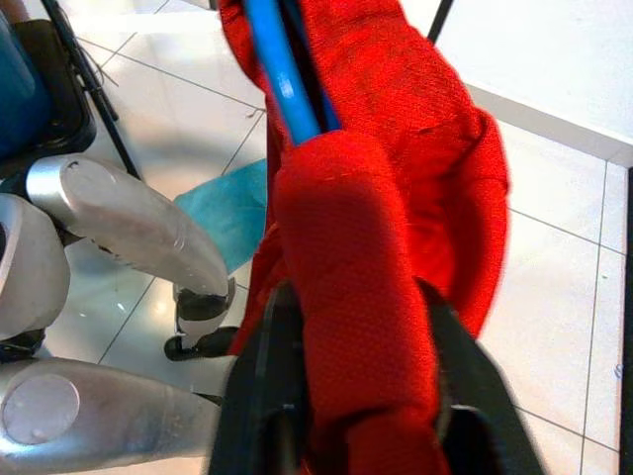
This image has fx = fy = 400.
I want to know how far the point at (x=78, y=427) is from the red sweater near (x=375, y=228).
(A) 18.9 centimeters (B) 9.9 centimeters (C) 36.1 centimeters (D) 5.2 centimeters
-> (C) 36.1 centimeters
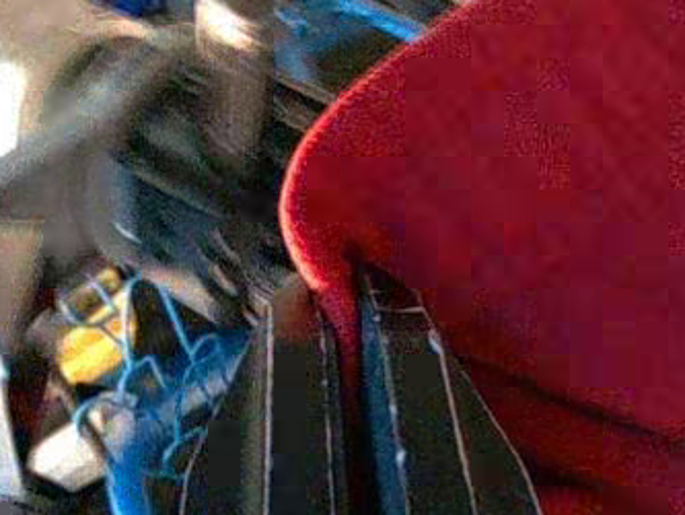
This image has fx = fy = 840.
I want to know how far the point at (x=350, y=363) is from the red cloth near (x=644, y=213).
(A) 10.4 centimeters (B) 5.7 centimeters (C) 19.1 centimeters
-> (B) 5.7 centimeters
